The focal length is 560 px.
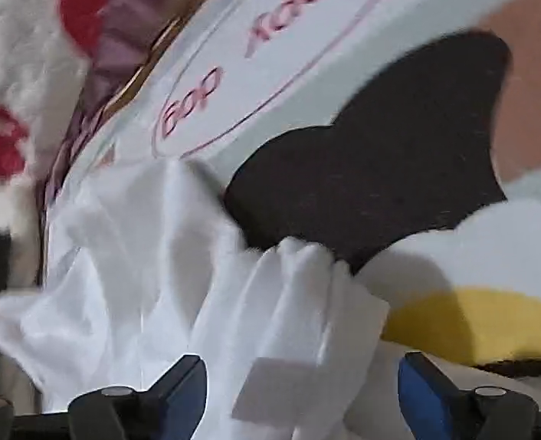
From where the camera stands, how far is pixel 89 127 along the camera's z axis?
0.57 meters

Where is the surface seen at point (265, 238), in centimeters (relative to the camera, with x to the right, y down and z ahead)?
(-0.3, 0.9, 29.3)

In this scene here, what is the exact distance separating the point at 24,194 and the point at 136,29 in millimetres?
331

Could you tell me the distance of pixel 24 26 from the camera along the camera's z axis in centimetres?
43.1

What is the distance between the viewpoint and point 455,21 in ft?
0.71

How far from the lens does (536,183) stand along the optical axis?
175 millimetres

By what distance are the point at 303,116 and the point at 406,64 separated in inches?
2.74

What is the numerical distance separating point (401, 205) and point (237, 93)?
164 millimetres

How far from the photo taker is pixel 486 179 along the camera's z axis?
19.2cm

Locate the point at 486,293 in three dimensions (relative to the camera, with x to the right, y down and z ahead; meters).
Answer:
(0.073, 0.025, 0.183)

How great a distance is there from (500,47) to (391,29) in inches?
2.52

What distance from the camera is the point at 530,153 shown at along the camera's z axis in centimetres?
17.8

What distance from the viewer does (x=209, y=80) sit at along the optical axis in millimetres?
386

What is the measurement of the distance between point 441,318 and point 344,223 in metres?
0.07

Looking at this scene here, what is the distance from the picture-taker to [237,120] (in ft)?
1.12

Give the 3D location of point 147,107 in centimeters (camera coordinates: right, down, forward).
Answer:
(-10.4, -9.5, 47.0)

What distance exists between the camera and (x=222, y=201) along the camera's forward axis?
335mm
